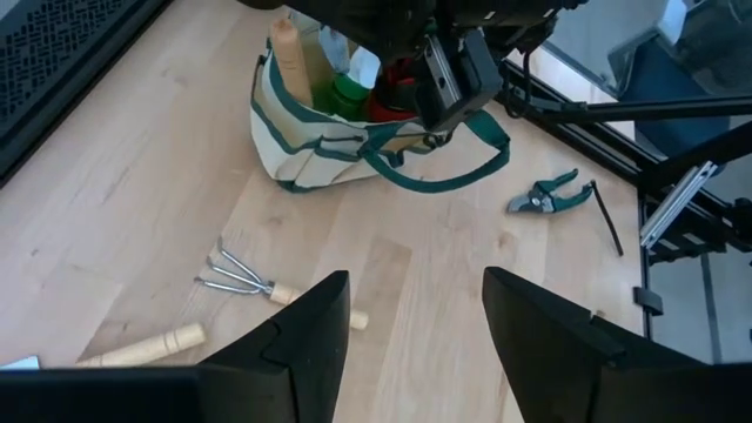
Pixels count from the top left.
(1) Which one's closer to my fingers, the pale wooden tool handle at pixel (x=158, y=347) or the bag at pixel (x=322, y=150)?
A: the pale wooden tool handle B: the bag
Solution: B
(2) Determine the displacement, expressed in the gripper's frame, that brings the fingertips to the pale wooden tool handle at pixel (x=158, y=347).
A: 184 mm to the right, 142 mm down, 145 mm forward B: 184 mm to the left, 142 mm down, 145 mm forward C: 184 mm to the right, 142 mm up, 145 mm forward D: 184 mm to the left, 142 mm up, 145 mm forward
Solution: B
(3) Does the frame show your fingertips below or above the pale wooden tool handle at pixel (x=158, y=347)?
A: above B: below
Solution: A
